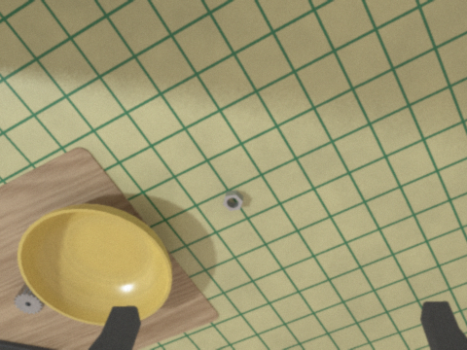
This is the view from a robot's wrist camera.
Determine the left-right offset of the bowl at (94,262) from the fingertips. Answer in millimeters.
left 185 mm
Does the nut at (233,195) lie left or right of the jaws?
left
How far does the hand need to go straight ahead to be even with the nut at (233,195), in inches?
10.7 in
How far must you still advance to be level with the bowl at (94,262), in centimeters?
27.7 cm
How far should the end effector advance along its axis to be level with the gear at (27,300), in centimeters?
26.1 cm
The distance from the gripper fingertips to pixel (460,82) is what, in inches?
12.3 in
